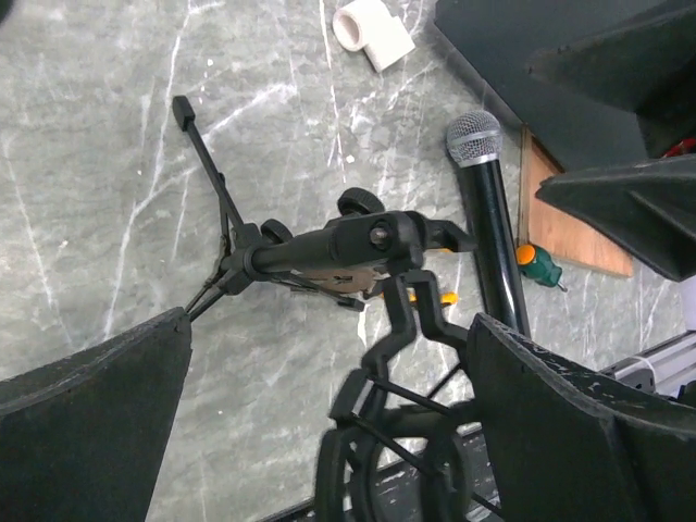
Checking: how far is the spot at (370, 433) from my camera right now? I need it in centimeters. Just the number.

13.5

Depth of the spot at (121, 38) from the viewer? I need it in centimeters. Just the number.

29.8

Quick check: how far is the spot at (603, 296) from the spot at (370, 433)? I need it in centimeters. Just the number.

55.2

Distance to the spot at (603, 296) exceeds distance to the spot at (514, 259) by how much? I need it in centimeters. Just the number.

14.6

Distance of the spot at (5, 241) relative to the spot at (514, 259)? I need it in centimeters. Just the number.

39.3

